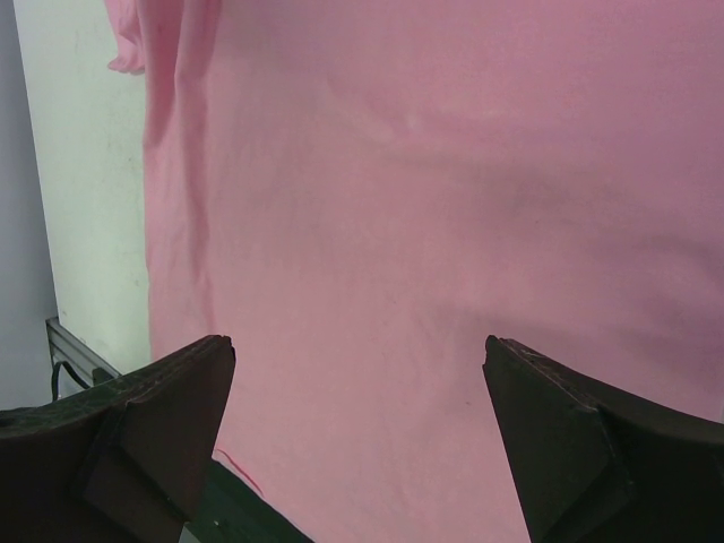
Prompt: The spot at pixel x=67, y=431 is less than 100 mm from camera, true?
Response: Yes.

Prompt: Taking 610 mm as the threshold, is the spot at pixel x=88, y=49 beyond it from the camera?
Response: No.

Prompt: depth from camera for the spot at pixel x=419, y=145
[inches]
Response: The camera sees the spot at pixel x=419, y=145 at a depth of 9.0 in.

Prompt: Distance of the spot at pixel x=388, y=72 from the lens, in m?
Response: From the viewpoint of this photo, the spot at pixel x=388, y=72 is 0.234 m away.

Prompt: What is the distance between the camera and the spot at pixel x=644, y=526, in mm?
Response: The depth of the spot at pixel x=644, y=526 is 65 mm.

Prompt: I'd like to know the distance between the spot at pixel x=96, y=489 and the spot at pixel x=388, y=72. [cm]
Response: From the spot at pixel x=96, y=489 to the spot at pixel x=388, y=72 it is 22.2 cm.

